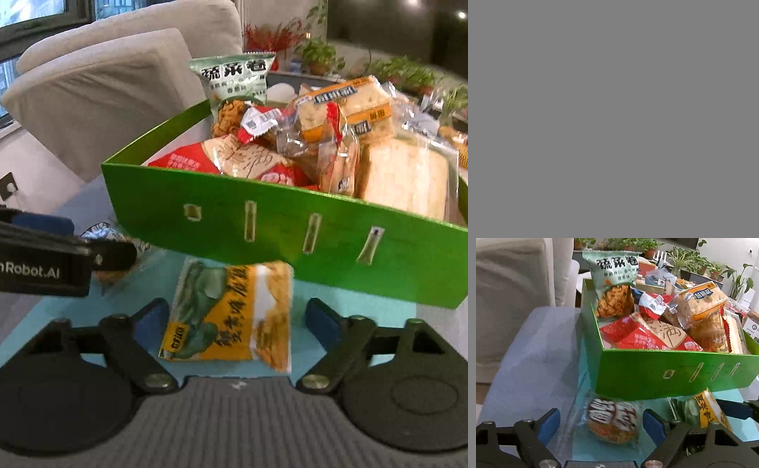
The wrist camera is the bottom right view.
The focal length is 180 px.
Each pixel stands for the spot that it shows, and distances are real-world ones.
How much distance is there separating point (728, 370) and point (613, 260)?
202 mm

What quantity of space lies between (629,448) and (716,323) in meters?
0.16

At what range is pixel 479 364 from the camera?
50.8 centimetres

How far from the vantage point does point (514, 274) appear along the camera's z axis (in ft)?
0.80

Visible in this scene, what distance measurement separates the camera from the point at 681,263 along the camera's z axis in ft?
3.07

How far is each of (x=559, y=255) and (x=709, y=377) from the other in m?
0.35

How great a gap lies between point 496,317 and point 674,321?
360 millimetres

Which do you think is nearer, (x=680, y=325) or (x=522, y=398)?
(x=522, y=398)

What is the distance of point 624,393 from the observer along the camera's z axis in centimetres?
17.1

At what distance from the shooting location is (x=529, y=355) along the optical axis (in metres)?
0.19

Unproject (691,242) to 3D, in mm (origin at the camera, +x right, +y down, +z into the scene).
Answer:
(995, -1460, 1891)

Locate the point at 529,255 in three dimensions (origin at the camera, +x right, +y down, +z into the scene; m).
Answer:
(-0.126, -0.150, 0.217)

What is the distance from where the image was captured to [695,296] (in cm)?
19.8

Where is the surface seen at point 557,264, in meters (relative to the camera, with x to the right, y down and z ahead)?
(-0.124, -0.195, 0.340)

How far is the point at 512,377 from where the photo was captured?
0.528 feet

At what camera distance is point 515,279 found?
9.97 inches

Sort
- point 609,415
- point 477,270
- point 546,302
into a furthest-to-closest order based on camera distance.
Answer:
point 546,302 → point 477,270 → point 609,415

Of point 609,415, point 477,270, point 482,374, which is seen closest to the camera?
point 609,415

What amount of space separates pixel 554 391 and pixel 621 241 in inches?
80.48

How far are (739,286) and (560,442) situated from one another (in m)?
2.94

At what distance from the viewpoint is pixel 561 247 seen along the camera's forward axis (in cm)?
31.4

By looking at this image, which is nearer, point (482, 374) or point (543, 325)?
point (543, 325)
